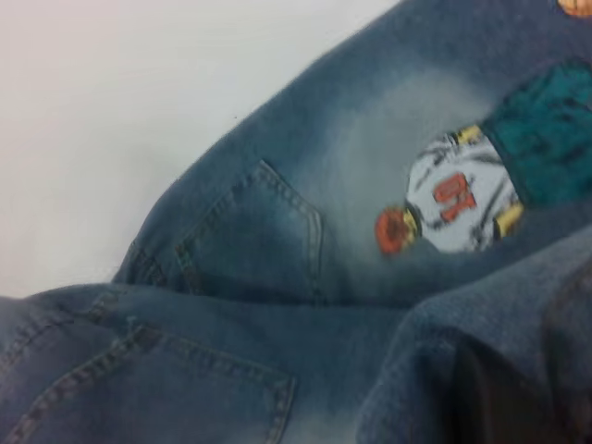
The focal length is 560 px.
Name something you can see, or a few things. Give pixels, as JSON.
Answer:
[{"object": "pocket", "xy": [251, 240]}]

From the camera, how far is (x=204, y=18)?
44.9 cm
